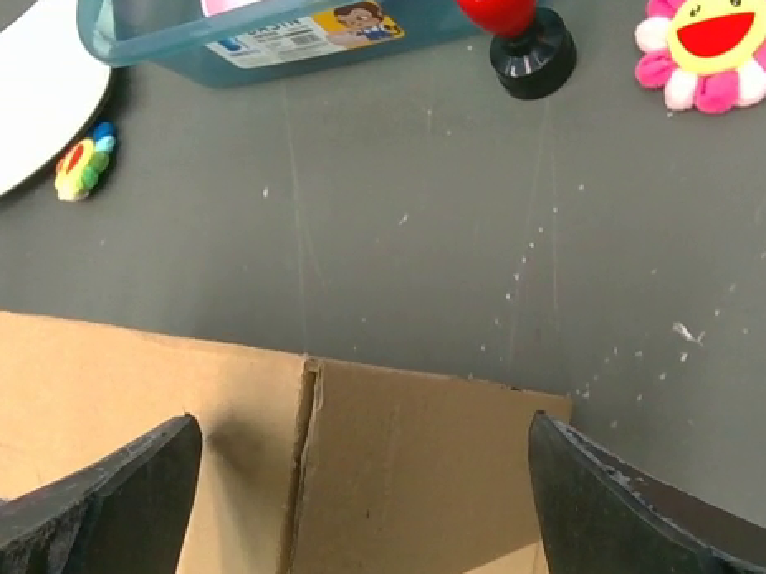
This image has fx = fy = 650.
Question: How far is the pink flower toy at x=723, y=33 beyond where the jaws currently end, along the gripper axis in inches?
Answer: Something like 7.8 inches.

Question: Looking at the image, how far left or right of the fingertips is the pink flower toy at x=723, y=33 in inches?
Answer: For the pink flower toy at x=723, y=33: 6.0 inches to the right.

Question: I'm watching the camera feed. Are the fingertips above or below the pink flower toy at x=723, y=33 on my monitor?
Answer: The fingertips appear below the pink flower toy at x=723, y=33 in the image.

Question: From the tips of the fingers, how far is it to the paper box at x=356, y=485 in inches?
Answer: Roughly 0.5 inches.

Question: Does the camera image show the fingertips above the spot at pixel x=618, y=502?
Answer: Yes.

